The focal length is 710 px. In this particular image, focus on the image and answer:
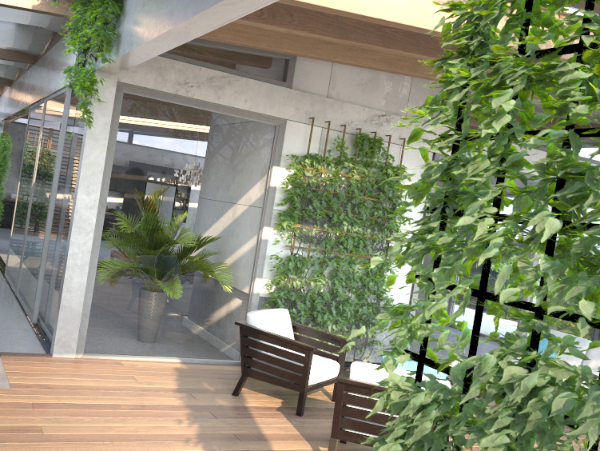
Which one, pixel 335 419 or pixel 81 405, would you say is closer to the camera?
pixel 335 419

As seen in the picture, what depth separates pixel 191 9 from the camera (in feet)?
13.5

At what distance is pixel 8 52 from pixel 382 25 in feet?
24.1

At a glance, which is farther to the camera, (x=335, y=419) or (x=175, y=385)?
(x=175, y=385)

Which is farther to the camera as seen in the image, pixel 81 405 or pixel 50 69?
pixel 50 69

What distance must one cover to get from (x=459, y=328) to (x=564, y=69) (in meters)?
0.81

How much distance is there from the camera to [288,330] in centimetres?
670

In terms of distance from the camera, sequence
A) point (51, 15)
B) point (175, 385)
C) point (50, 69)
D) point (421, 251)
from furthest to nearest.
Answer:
point (50, 69), point (51, 15), point (175, 385), point (421, 251)

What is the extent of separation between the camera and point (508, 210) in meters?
9.11

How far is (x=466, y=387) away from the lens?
1854mm

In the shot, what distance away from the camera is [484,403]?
167 cm

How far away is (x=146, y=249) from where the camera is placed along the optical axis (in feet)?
22.9

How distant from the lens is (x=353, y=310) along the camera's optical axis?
7.92 m

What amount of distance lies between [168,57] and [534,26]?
5.43m

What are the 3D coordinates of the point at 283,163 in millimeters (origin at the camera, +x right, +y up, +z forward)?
(-180, 661, 7563)

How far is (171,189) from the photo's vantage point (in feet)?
23.1

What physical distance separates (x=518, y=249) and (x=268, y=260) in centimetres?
596

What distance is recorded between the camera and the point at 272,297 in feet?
24.2

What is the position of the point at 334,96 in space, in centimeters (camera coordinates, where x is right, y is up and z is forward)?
(38, 142, 777)

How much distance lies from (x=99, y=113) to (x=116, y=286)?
1.66 m

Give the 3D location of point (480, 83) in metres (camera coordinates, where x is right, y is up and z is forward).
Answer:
(0.49, 0.38, 1.93)

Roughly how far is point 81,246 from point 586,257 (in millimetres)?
5720

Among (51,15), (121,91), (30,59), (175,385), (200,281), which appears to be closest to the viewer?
(175,385)
